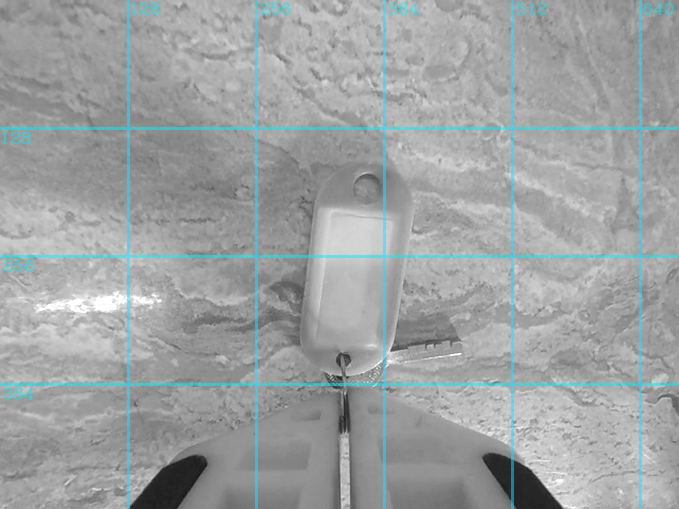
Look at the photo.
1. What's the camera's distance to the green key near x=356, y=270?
That's 0.094 m.
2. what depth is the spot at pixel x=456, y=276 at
The spot at pixel x=456, y=276 sits about 0.100 m away.
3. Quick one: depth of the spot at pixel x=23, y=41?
0.073 m from the camera.
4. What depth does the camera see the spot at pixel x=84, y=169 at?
That's 0.080 m.
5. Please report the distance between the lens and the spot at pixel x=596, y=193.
Roughly 0.099 m.
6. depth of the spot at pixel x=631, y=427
0.125 m.
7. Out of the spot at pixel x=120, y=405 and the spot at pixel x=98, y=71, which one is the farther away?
The spot at pixel x=120, y=405 is the more distant one.
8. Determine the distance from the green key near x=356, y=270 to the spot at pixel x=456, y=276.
It's about 0.025 m.
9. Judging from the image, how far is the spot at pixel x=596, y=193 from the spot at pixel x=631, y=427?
0.077 m
